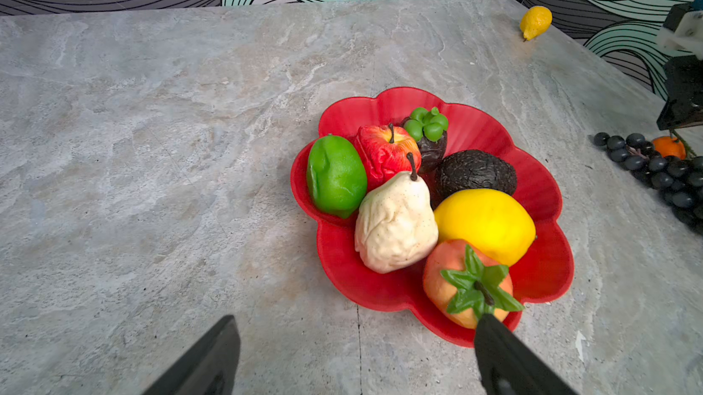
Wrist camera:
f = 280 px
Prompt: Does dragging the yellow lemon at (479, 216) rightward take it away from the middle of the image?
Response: yes

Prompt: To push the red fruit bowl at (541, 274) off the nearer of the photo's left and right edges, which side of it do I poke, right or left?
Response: left

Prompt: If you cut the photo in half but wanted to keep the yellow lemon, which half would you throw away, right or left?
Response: left

